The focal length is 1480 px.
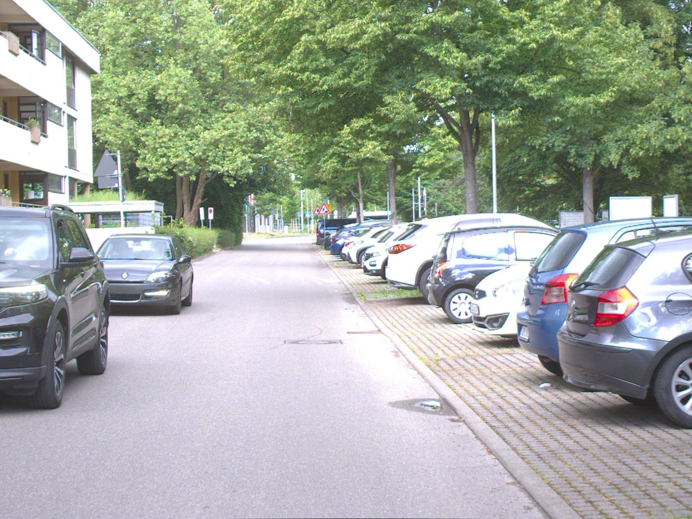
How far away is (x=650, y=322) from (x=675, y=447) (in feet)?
3.33

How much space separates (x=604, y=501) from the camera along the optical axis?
26.9ft

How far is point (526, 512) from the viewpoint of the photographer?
27.0 ft

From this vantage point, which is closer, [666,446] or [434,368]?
[666,446]

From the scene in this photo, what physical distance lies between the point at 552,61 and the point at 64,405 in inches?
875

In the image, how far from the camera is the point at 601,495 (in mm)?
8420

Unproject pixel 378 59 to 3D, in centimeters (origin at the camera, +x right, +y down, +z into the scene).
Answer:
(65, -399, 2976)

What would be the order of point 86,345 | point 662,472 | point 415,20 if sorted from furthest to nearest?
point 415,20, point 86,345, point 662,472

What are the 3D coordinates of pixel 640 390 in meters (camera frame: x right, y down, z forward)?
(2.09, 0.92, 10.50)

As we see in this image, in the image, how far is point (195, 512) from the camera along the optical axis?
317 inches

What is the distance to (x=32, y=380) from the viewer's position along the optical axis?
12.2 metres

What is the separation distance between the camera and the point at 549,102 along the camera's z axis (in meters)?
30.1

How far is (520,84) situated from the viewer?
2959 centimetres

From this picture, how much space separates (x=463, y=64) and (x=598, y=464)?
1939 cm

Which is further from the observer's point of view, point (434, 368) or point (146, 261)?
point (146, 261)

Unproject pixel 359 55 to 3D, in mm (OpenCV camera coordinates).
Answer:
(282, -4257, 31098)

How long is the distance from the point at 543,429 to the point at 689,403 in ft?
3.82

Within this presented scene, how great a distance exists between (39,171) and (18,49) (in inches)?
502

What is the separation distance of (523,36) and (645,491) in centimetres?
2496

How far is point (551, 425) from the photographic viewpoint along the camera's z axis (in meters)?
11.4

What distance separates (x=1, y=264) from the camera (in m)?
13.2

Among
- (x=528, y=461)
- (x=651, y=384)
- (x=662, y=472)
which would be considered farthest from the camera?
(x=651, y=384)

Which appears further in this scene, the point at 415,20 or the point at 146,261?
the point at 415,20
